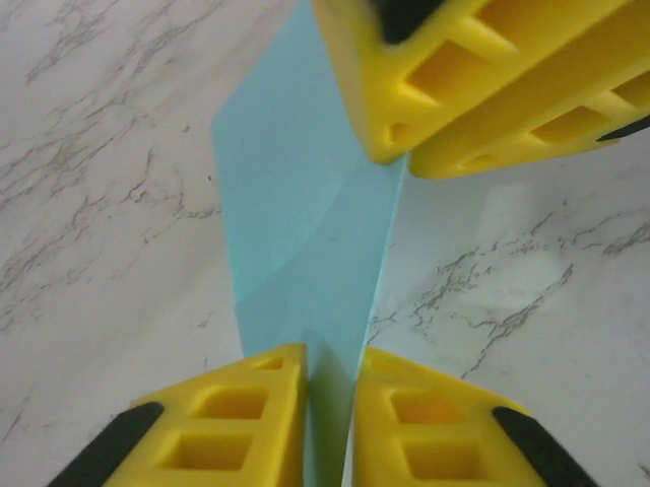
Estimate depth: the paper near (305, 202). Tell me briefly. Close to 14.8 cm.
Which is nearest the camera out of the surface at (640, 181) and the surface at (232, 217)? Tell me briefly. The surface at (640, 181), by the look of it.
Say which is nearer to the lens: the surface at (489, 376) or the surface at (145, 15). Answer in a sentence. The nearer one is the surface at (489, 376).
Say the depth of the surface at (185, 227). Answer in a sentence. It's 16.9 cm away.
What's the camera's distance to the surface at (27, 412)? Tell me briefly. Roughly 15.6 cm from the viewpoint.
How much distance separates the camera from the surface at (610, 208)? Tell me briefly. Close to 12.3 cm.
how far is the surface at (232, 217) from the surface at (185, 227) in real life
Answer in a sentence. My estimate is 2.3 cm.
